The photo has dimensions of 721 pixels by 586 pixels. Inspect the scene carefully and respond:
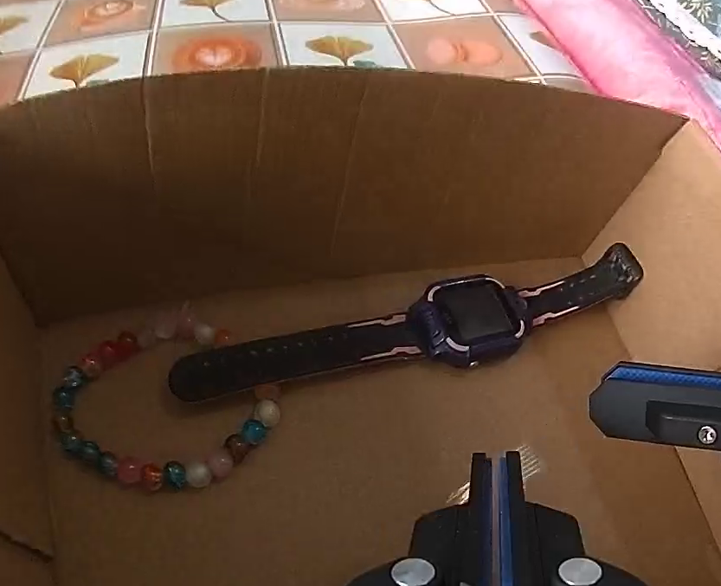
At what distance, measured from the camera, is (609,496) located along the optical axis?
0.208 meters

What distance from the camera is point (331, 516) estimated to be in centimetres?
18.7

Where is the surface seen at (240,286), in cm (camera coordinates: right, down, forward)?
(-5.4, -0.3, 23.1)

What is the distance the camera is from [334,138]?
0.182 meters

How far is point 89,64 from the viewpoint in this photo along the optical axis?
0.324m

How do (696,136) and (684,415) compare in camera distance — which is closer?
(684,415)

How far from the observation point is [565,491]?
0.207 meters

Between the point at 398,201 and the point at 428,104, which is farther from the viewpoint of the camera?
the point at 398,201

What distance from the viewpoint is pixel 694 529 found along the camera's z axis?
20.3 centimetres

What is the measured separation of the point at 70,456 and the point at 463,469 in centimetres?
16.2

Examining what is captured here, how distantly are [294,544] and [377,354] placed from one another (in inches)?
3.33

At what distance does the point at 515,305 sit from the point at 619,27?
0.355 meters

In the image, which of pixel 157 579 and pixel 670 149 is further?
pixel 670 149

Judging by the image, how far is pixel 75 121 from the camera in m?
0.146

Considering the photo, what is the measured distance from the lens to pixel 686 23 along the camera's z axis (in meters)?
0.442

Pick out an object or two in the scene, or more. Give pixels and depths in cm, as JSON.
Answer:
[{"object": "dark watch", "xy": [461, 312], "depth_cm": 23.4}, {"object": "pink quilted bed", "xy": [623, 40], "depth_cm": 41.0}, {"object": "open cardboard box", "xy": [285, 151], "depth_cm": 18.1}, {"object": "desk", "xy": [216, 13], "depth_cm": 38.6}]

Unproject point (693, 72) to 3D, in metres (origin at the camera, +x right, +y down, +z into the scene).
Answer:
(0.318, -0.235, 0.427)

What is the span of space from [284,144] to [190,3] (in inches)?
12.51
